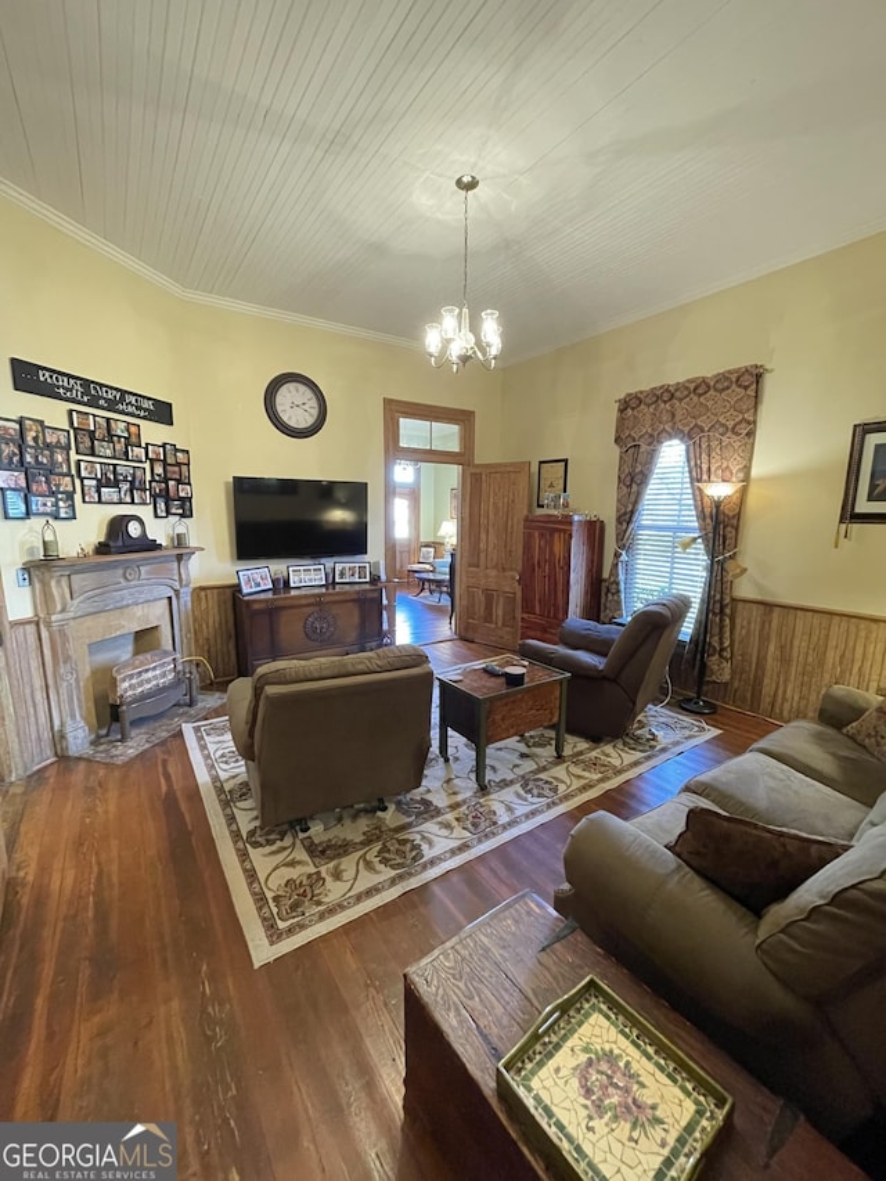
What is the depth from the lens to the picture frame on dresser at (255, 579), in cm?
464.5
